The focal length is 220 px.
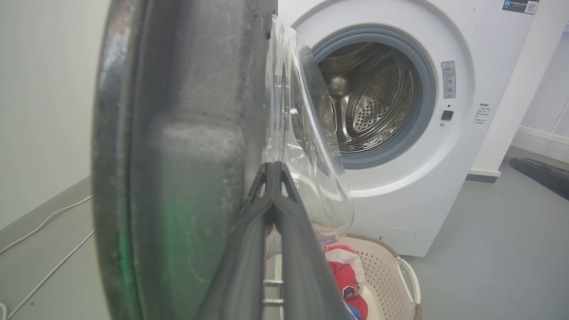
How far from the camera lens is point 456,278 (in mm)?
651

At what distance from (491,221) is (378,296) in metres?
0.720

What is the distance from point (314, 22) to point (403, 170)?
16.91 inches

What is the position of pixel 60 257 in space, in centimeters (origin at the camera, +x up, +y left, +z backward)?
(-32.3, 69.3, -64.3)

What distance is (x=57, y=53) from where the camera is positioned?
710 mm

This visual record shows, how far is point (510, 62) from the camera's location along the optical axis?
0.423 meters

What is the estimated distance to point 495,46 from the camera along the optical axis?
41.7 centimetres

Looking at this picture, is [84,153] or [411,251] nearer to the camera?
[411,251]

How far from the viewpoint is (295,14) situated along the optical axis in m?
0.444

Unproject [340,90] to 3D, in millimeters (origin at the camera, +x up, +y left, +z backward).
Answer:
(256, -234, -878)

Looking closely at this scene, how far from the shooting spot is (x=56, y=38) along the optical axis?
27.55 inches

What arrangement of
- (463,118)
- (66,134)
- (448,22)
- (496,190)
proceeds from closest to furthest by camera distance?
(448,22), (463,118), (66,134), (496,190)

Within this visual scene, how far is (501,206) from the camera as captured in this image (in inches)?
38.64

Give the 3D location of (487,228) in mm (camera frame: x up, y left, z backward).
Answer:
(-303, -838, -854)

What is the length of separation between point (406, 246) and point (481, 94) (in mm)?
473

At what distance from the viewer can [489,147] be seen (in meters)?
1.112

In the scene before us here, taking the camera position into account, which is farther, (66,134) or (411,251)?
(66,134)

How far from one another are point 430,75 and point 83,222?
1.186m

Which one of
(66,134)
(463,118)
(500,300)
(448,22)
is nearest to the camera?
(448,22)

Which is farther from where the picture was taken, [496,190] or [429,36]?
[496,190]

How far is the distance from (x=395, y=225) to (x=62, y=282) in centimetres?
96.9

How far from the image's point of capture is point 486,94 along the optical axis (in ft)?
1.499

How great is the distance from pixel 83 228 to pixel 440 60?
1.191 meters
